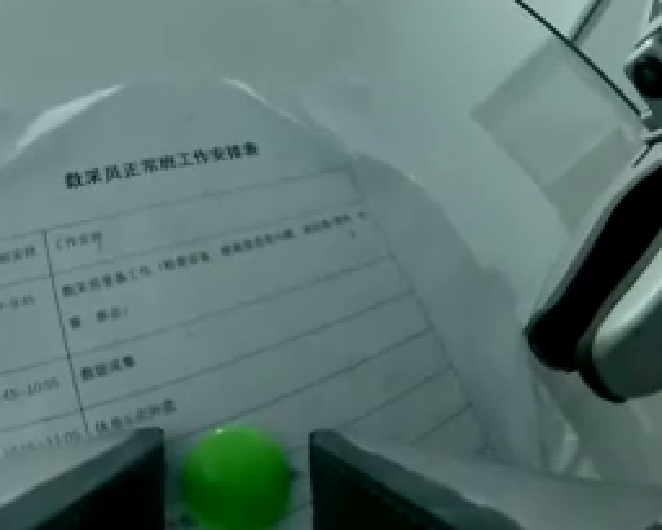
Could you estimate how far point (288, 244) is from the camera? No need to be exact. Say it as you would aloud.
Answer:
Fourteen centimetres.
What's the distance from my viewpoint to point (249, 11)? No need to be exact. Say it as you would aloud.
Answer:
Twenty-one centimetres.
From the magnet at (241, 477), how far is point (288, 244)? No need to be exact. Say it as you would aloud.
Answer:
Eight centimetres.
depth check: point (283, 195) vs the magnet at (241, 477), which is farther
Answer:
Point (283, 195).
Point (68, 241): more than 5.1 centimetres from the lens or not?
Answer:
Yes.
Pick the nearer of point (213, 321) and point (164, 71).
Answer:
Point (213, 321).
